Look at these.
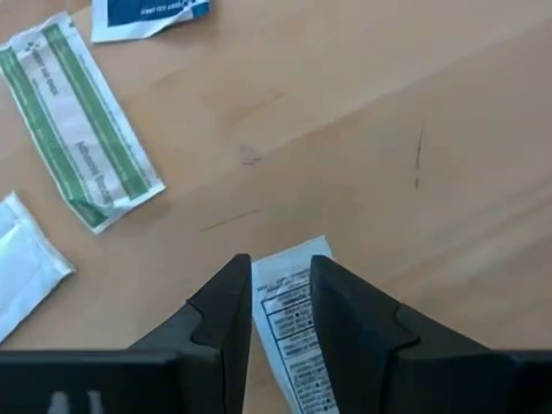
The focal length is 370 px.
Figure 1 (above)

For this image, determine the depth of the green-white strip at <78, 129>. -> It's about 13 centimetres away.
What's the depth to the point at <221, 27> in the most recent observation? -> About 14 centimetres from the camera.
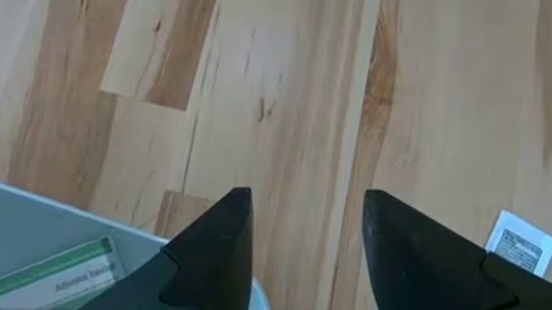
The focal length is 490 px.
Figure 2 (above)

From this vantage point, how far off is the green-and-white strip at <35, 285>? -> 21 centimetres.
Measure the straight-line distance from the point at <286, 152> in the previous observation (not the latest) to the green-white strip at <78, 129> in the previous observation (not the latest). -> I get 8 centimetres.
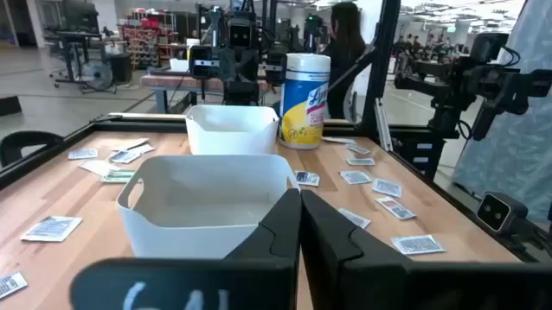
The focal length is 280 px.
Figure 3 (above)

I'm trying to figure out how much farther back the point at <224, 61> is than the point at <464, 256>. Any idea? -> That's about 18 centimetres.
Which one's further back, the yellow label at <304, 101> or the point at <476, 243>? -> My answer is the yellow label at <304, 101>.
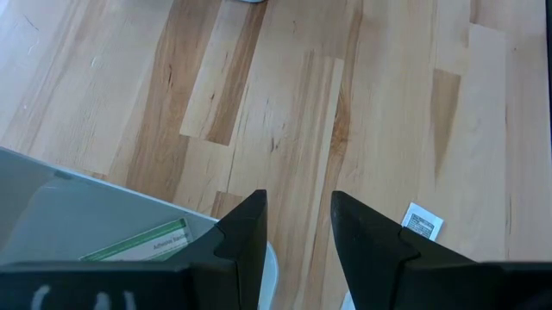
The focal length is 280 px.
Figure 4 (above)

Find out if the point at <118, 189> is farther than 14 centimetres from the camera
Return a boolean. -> True
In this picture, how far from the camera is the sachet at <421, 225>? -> Around 24 centimetres.
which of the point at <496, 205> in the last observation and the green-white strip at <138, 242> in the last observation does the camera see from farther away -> It would be the point at <496, 205> in the last observation.
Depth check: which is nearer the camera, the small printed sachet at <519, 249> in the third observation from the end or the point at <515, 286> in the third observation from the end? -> The point at <515, 286> in the third observation from the end is closer.
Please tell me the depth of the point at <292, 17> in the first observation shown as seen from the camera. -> Somewhere near 13 centimetres.
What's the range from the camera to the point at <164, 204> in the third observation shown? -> I'd say 41 centimetres.
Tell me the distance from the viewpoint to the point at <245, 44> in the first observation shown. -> Looks like 13 centimetres.
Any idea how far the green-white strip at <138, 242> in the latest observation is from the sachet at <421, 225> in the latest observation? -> Around 23 centimetres, point to point.
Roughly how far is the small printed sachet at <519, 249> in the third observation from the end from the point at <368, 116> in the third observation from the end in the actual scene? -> It comes to 10 centimetres.
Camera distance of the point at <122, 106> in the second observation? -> 24 centimetres from the camera.
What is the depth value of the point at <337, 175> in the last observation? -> Estimated at 25 centimetres.
